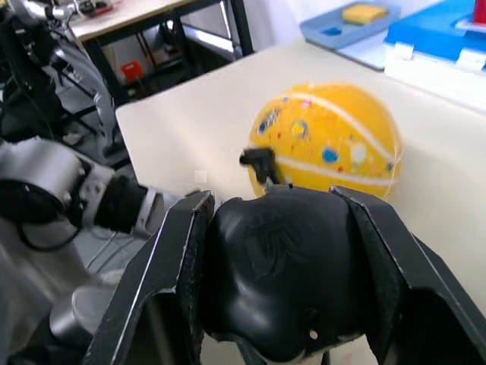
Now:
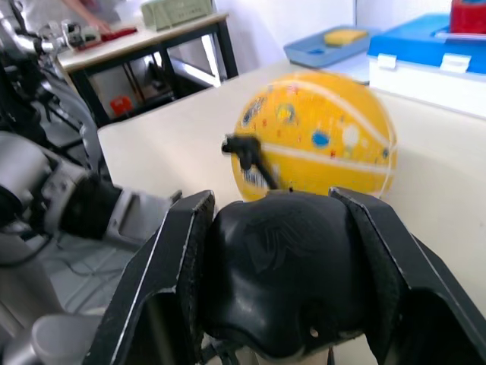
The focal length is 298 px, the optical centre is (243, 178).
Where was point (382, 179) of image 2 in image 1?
[385, 189]
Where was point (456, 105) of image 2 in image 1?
[469, 101]
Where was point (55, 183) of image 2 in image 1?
[90, 186]
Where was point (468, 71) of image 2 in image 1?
[483, 69]
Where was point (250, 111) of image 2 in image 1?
[266, 120]
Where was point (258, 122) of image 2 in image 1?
[273, 134]
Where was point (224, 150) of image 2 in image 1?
[241, 161]
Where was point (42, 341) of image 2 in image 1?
[79, 308]
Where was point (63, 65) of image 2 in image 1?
[76, 35]
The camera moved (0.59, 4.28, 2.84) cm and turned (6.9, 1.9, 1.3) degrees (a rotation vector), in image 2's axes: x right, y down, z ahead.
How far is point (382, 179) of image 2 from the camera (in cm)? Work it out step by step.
Match in image 1: (385, 189)
Lens distortion: small
With the camera's turn undone = (385, 189) rotated by (-6.9, -1.9, -1.3) degrees = (375, 222)
Disparity in y = 222 − 179 = 43 px
Pixels from centre = 222 − 178 = 44 px
Depth = (focal length × move down − pixels from centre × move ahead) ÷ disparity = (298 × 4.28 − 44 × 2.84) ÷ 43 = (1275.44 − 124.96) ÷ 43 = 1150.48 ÷ 43 = 26.8 cm
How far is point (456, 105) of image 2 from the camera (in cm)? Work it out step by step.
Match in image 1: (469, 101)
Lens distortion: small
With the camera's turn undone = (469, 101) rotated by (-6.9, -1.9, -1.3) degrees = (447, 135)
Disparity in y = 135 − 105 = 30 px
Pixels from centre = 135 − 178 = -43 px
Depth = (focal length × move down − pixels from centre × move ahead) ÷ disparity = (298 × 4.28 − (-43) × 2.84) ÷ 30 = (1275.44 − (-122.12)) ÷ 30 = 1397.56 ÷ 30 = 46.6 cm
